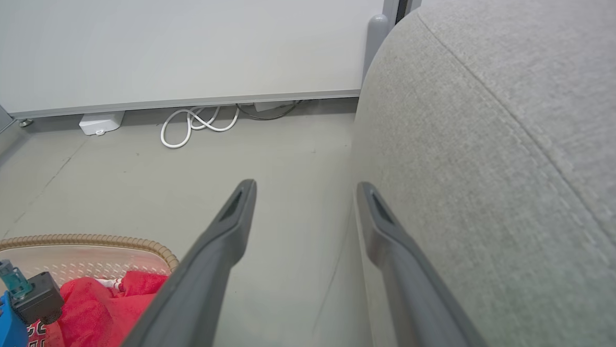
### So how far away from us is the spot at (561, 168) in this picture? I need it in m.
The camera is 0.091 metres from the spot at (561, 168).

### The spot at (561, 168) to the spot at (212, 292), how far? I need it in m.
That's roughly 0.127 metres.

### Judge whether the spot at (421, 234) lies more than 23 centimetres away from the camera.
no

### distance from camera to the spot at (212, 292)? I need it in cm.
I'd estimate 6.8 centimetres.

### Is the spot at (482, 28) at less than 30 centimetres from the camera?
yes

